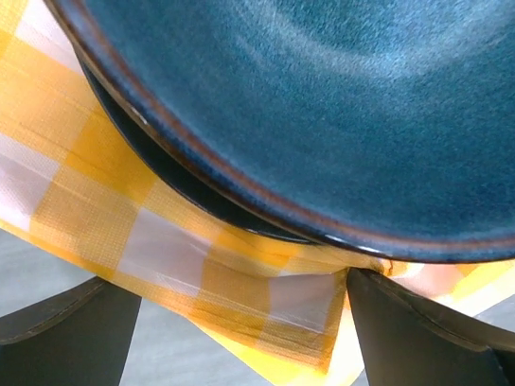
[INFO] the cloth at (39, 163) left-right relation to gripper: Left
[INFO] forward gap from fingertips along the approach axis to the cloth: 1.5 cm
